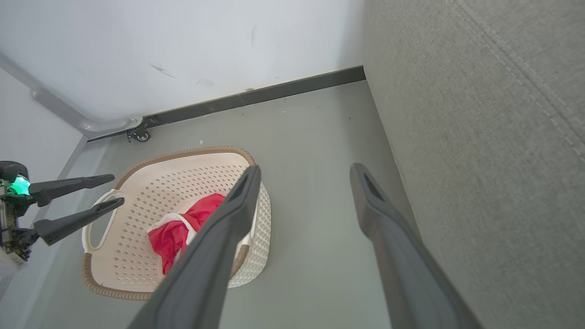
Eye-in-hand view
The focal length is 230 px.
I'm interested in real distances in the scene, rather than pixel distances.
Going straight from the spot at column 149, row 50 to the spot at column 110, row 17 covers 8.9 cm.
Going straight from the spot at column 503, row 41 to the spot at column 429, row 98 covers 6.7 cm.
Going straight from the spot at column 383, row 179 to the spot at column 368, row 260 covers 16.1 cm.
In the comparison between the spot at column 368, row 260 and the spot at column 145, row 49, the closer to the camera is the spot at column 368, row 260.
